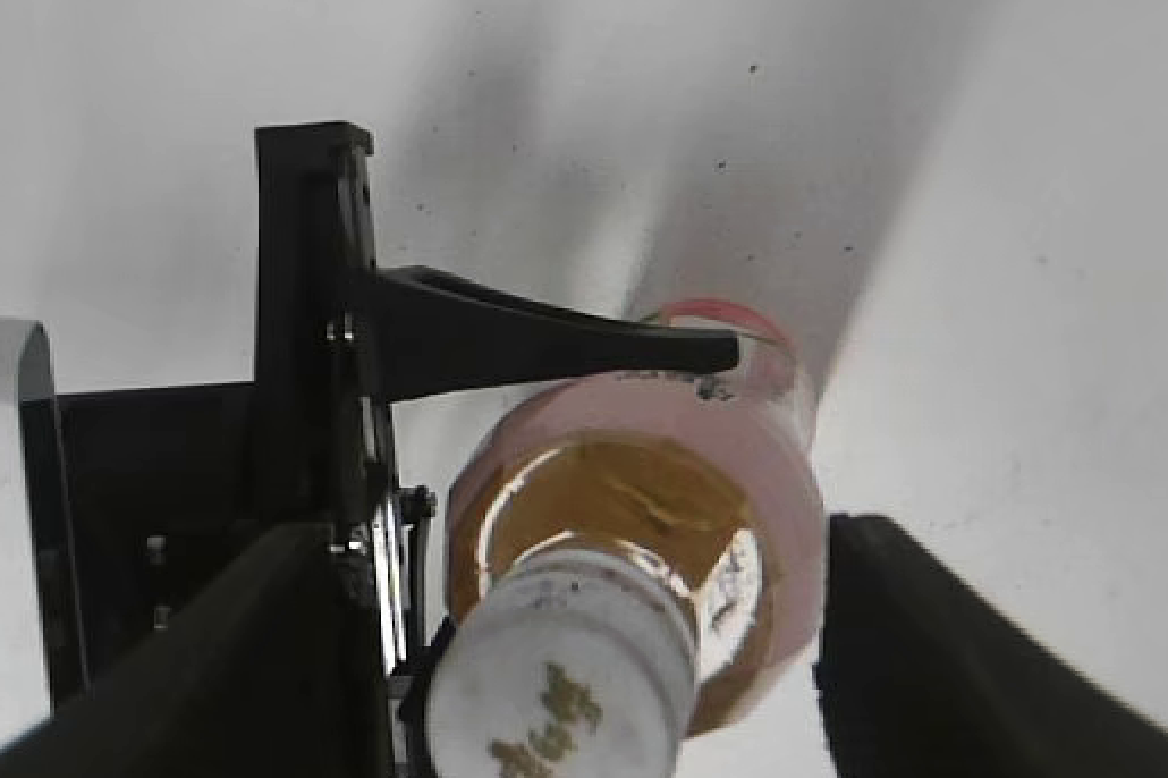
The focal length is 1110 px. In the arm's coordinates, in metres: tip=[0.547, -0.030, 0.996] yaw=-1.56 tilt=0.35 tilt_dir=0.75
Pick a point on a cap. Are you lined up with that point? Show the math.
Cap: pixel (554, 722)
Spot straight below the gripper: (579, 602)
Offset right in the image ≈ -0.001 m
Offset up in the image ≈ -0.009 m
Image right, in the arm's axes = (cos(yaw), sin(yaw)) = (cos(-1.56), sin(-1.56)) = (0.011, -1.000)
Image up, in the arm's axes = (-sin(yaw), cos(yaw)) = (1.000, 0.011)
Move = offset right × image right + offset up × image up = -0.001 × (0.011, -1.000) + (-0.009) × (1.000, 0.011) = (-0.009, 0.001) m
Goal = tip + move = (0.547, -0.030) + (-0.009, 0.001) = (0.538, -0.029) m
Distance to move = √((-0.009)² + 0.001²) = 0.009 m
Lined up (within 0.02 m)? 0.009 < 0.02, so yes
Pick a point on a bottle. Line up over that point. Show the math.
Bottle: pixel (645, 513)
Spot straight below the gripper: (579, 602)
Offset right in the image ≈ 0.003 m
Offset up in the image ≈ 0.003 m
Image right, in the arm's axes = (cos(yaw), sin(yaw)) = (cos(-1.56), sin(-1.56)) = (0.011, -1.000)
Image up, in the arm's axes = (-sin(yaw), cos(yaw)) = (1.000, 0.011)
Move = offset right × image right + offset up × image up = 0.003 × (0.011, -1.000) + 0.003 × (1.000, 0.011) = (0.003, -0.003) m
Goal = tip + move = (0.547, -0.030) + (0.003, -0.003) = (0.550, -0.033) m
Distance to move = √(0.003² + (-0.003)²) = 0.004 m
Lined up to begin with (within 0.02 m)? 0.004 < 0.02, so yes
